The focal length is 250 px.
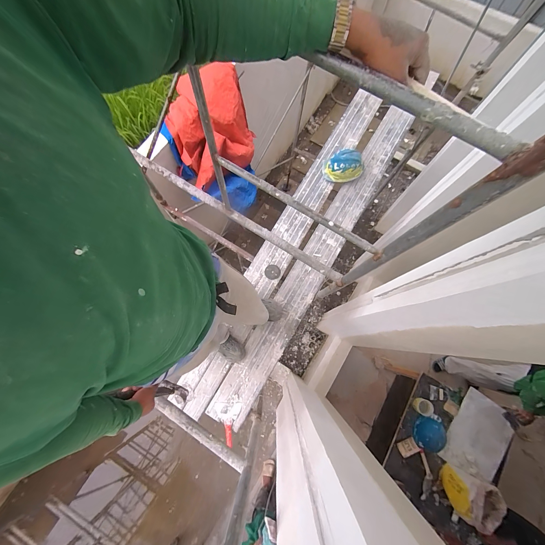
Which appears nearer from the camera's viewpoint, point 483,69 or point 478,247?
point 478,247

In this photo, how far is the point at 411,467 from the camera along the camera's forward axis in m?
1.944

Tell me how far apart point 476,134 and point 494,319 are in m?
0.560

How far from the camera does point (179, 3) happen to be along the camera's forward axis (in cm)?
29.5

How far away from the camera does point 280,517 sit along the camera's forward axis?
1095 mm

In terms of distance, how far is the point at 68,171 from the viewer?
0.185 metres

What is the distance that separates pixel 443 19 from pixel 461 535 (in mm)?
3489

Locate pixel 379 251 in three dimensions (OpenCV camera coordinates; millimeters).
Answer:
(308, -60, 724)

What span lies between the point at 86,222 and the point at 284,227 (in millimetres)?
1495

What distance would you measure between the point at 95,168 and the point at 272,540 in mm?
1441

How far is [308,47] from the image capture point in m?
0.351

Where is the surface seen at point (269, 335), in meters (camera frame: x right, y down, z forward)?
(-0.020, 0.369, 1.461)

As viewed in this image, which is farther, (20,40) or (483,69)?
(483,69)

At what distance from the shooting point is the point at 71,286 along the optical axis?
0.198m

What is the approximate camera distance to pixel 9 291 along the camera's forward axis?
16.2 cm

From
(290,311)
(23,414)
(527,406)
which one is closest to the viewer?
(23,414)

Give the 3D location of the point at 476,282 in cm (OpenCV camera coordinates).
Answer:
(49.6, 2.4, 60.9)

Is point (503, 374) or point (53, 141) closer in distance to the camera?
point (53, 141)

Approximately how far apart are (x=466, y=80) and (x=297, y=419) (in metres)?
2.347

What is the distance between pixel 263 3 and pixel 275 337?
1.347m

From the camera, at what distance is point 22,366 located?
0.573 ft

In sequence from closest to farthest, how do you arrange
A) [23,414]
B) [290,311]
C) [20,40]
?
1. [20,40]
2. [23,414]
3. [290,311]

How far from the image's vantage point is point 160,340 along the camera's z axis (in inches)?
13.19
